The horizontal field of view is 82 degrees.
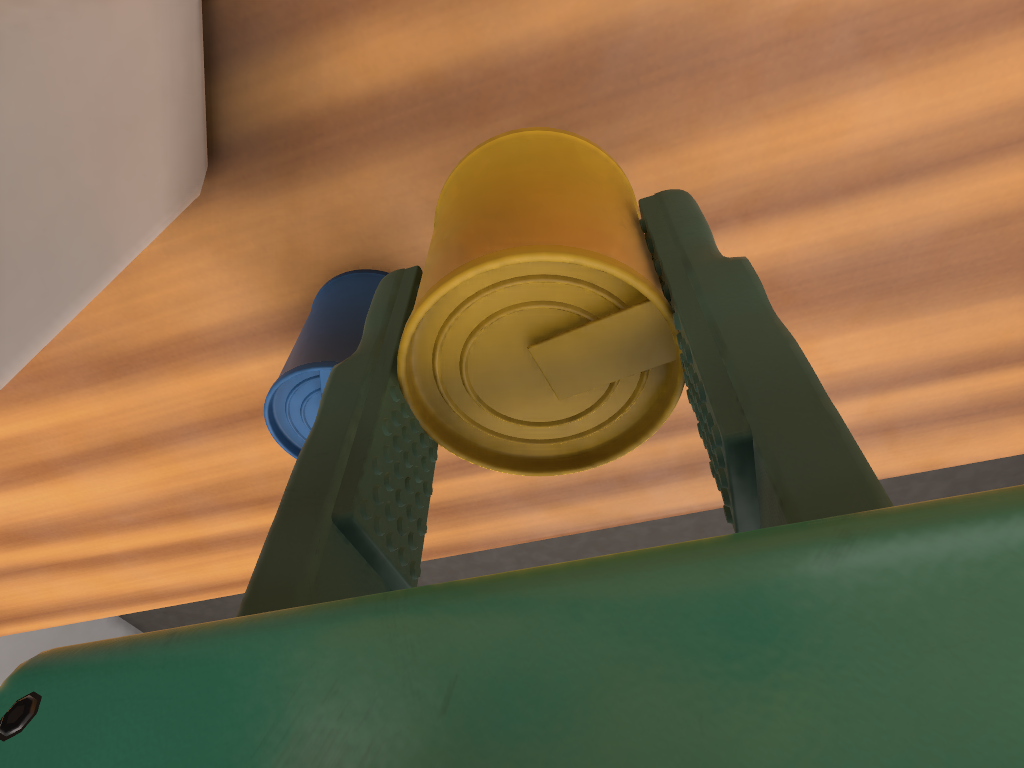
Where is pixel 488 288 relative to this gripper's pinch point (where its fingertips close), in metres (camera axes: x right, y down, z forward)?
(-0.010, 0.016, -0.046)

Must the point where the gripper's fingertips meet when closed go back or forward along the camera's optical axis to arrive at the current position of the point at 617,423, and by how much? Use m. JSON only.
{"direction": "back", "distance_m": 0.026}

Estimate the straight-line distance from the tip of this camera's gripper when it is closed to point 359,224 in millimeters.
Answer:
97

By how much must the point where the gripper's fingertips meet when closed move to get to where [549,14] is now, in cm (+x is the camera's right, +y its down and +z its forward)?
(0.5, -7.5, 2.7)

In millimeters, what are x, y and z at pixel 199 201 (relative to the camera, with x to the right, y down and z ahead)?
(-111, -65, 208)

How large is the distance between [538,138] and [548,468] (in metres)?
0.072

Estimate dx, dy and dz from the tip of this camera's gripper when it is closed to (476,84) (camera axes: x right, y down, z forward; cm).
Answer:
(-1.7, -6.1, 4.0)

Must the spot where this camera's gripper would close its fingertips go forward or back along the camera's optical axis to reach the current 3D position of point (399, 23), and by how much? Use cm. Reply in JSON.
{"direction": "forward", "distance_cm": 2.9}

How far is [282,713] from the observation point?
4.8 centimetres

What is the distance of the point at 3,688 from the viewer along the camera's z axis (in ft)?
0.198

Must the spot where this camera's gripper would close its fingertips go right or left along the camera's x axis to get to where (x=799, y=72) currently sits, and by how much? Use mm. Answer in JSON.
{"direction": "right", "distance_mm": 81}

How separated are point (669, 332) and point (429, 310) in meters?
0.041

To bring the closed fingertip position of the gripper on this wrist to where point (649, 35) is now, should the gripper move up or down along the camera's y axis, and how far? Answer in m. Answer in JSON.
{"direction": "up", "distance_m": 0.071}

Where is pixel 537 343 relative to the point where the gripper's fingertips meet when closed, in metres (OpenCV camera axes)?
(-0.002, 0.025, -0.041)

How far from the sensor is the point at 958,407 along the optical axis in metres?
0.268

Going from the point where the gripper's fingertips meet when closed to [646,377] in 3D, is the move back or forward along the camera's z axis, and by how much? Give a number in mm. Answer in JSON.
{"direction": "back", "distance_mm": 34}

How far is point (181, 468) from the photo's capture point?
0.992ft

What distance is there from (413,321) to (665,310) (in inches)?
1.62

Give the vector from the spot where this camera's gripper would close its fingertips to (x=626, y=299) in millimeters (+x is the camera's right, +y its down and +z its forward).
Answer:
(13, 18, -45)

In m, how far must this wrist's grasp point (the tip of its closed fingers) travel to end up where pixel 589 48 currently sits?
0.078
